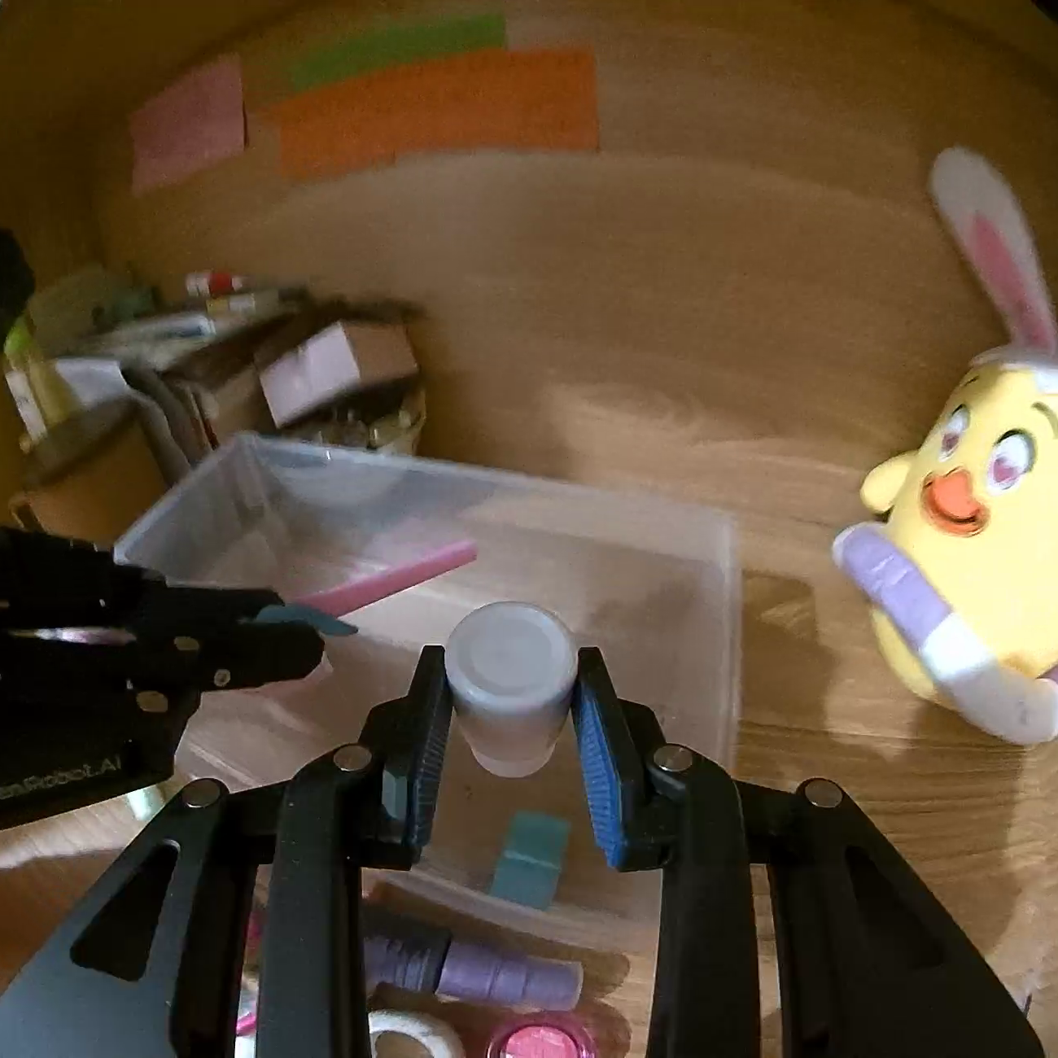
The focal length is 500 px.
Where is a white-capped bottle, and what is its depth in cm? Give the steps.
Pixel: (511, 675)
Edges: (450, 690), (571, 690)
Apparent span = 571 - 450 = 121 px
True span ≈ 2.5 cm
Depth = focal length * true span / apparent span = 500 * 2.5 / 121 = 10.3 cm
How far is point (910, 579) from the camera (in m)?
0.154
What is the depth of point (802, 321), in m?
0.219
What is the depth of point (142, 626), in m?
0.108
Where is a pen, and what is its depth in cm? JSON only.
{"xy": [395, 583], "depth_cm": 17.3}
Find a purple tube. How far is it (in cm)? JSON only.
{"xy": [467, 968], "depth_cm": 11.3}
